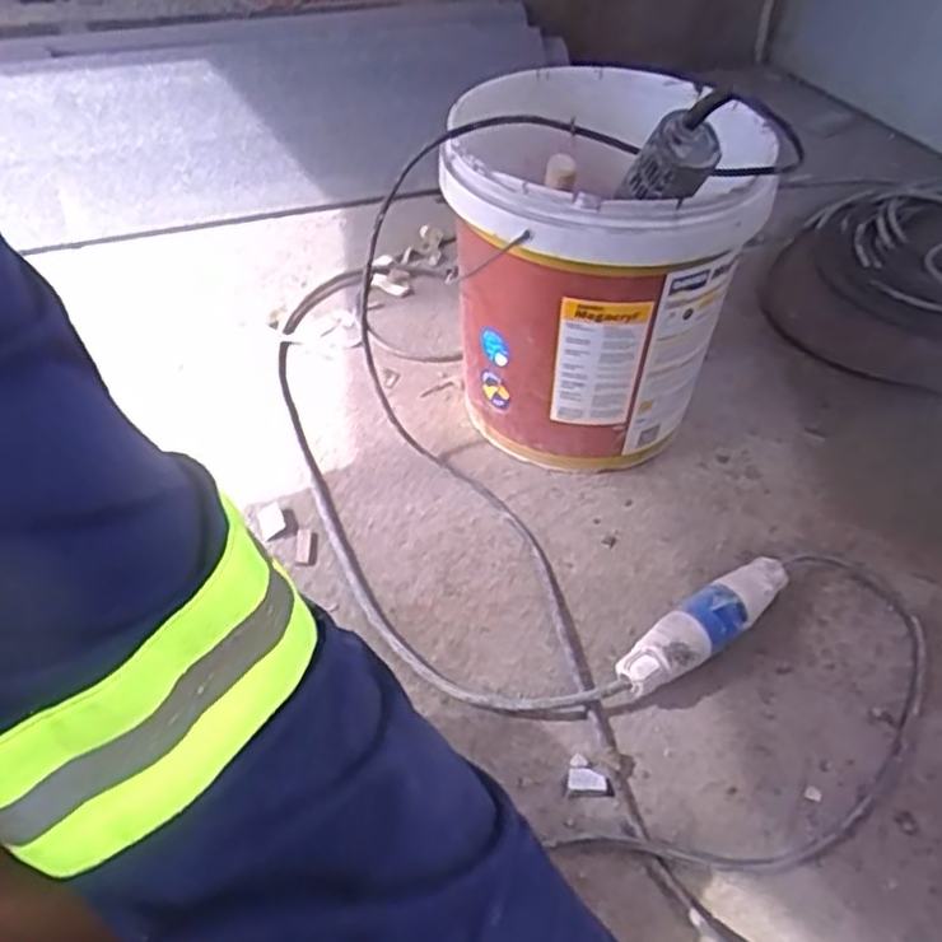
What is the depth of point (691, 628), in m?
0.71
